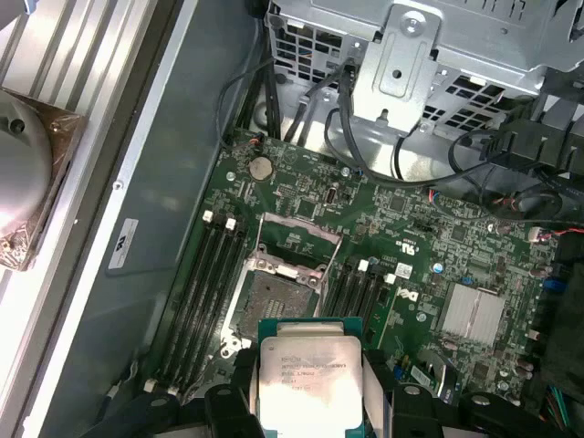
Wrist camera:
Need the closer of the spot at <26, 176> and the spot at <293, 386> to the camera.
The spot at <293, 386>, by the look of it.
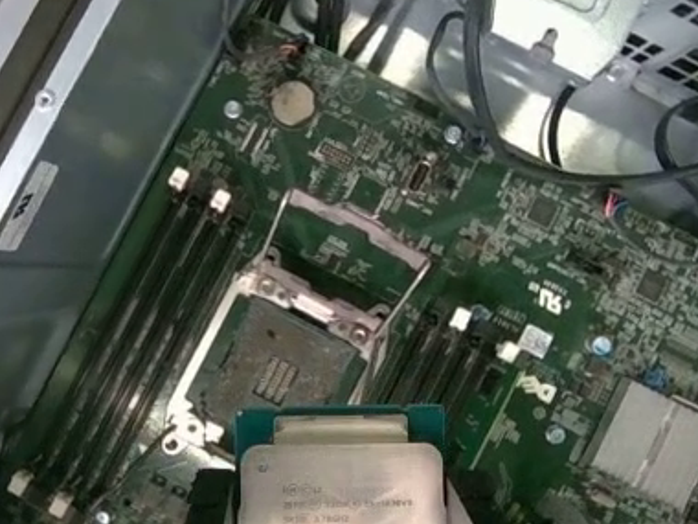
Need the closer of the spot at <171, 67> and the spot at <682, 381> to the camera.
The spot at <171, 67>, by the look of it.
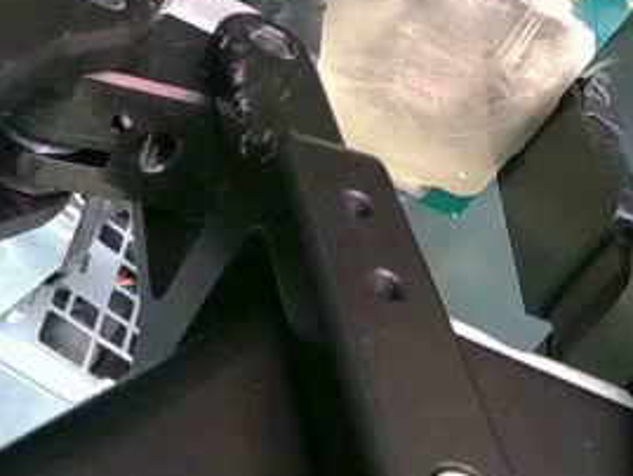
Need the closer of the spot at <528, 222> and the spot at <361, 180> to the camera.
The spot at <361, 180>, by the look of it.
